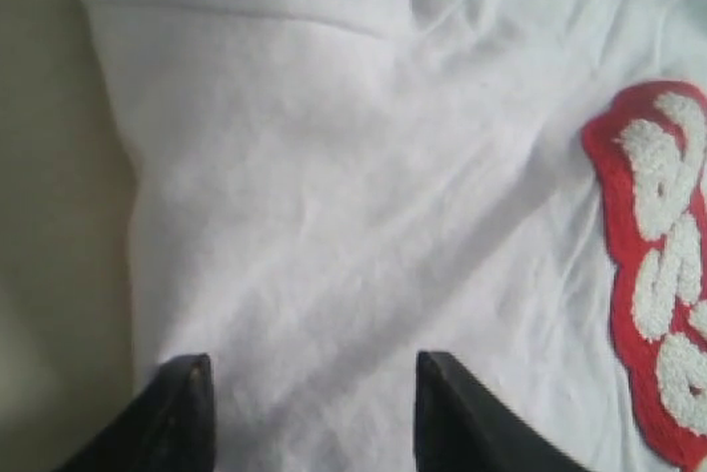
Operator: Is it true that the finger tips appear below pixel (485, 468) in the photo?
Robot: no
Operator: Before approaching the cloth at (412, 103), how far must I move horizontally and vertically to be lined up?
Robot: right 2.3cm / up 4.5cm
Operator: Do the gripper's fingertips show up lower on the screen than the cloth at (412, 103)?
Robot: yes
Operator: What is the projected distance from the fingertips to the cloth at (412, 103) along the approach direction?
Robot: 5.4cm
